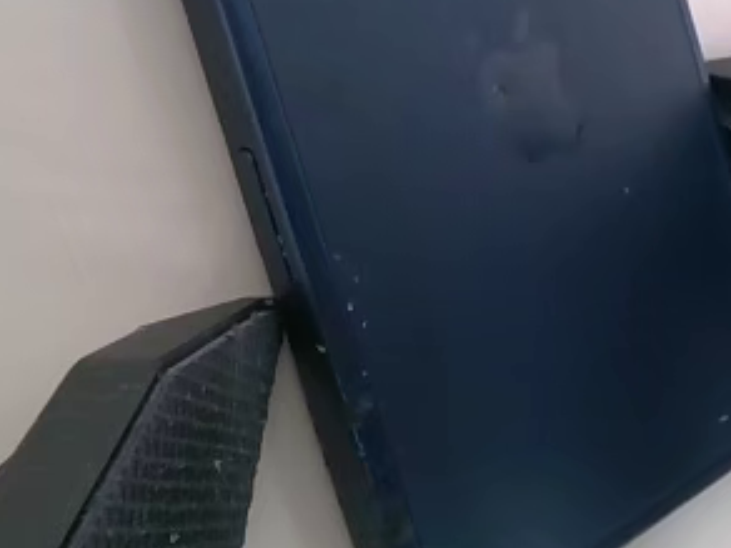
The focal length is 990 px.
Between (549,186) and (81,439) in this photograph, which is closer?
(81,439)

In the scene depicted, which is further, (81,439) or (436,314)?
(436,314)

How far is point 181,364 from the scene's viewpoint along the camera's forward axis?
80mm

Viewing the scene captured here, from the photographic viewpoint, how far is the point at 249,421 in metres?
0.09

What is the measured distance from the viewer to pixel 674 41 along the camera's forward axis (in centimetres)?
13.5

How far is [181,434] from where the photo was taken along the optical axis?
0.259 ft

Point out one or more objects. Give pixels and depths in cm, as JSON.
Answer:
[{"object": "phone", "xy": [456, 118], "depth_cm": 11.0}]

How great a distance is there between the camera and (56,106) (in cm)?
9.8

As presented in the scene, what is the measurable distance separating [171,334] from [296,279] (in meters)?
0.02

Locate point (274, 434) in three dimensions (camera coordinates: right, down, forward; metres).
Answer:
(-0.009, 0.016, 0.104)

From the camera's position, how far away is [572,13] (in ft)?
0.41

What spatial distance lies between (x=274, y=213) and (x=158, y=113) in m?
0.02

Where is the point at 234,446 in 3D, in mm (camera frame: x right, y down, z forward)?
(-11, 15, 89)

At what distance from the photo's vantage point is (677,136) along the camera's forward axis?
134 mm

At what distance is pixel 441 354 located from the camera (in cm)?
10.5

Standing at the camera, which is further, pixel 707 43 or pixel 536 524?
pixel 707 43

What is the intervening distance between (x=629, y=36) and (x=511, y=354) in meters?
0.05
